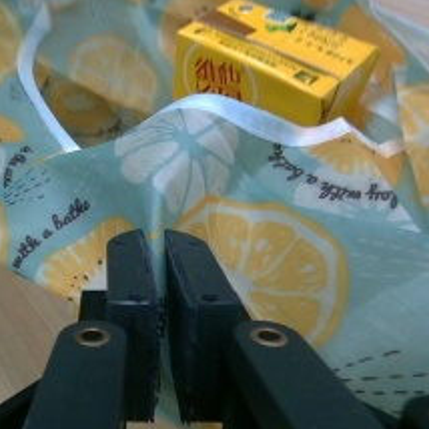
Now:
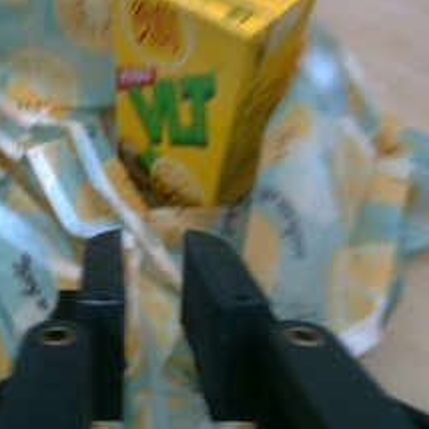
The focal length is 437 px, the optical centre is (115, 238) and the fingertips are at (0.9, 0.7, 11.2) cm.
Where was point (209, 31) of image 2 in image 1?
[276, 87]
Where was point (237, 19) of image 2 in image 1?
[304, 81]
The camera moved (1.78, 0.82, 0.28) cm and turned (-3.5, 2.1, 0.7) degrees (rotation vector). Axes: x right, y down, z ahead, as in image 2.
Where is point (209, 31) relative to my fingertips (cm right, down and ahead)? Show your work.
In image 1: (276, 87)
Lens distortion: small
With the camera's turn undone = (276, 87) rotated by (3.5, -2.1, -0.7) degrees = (260, 57)
Disparity in x = 260 - 209 = 51 px
Pixels from centre = 260 - 115 = 145 px
Depth = (focal length * move right - pixels from centre * move ahead) / disparity = (437 * 1.78 - 145 * 0.28) / 51 = (777.86 - 40.6) / 51 = 737.26 / 51 = 14.5 cm
Right of the camera = (x - centre x) * depth / focal length = (209 - 115) * 14.5 / 437 = 3.1 cm
Down from the camera = (y - centre y) * depth / focal length = (31 - 238) * 14.5 / 437 = -6.9 cm
From the fingertips = (right, down, depth) - fingertips = (3.1, -6.9, 14.5) - (0.9, 0.7, 11.2) = (2.2, -7.6, 3.3) cm
Is that point where the fingertips would close? no
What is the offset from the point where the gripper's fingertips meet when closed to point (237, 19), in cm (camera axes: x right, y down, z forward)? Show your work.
In image 1: (304, 81)
Lens distortion: small
With the camera's turn undone = (304, 81) rotated by (3.5, -2.1, -0.7) degrees = (287, 51)
Disparity in x = 287 - 237 = 50 px
Pixels from centre = 287 - 115 = 172 px
Depth = (focal length * move right - pixels from centre * move ahead) / disparity = (437 * 1.78 - 172 * 0.28) / 50 = (777.86 - 48.16) / 50 = 729.7 / 50 = 14.6 cm
Right of the camera = (x - centre x) * depth / focal length = (237 - 115) * 14.6 / 437 = 4.1 cm
Down from the camera = (y - centre y) * depth / focal length = (19 - 238) * 14.6 / 437 = -7.3 cm
From the fingertips = (right, down, depth) - fingertips = (4.1, -7.3, 14.6) - (0.9, 0.7, 11.2) = (3.2, -8.0, 3.4) cm
Is that point where the fingertips would close? no
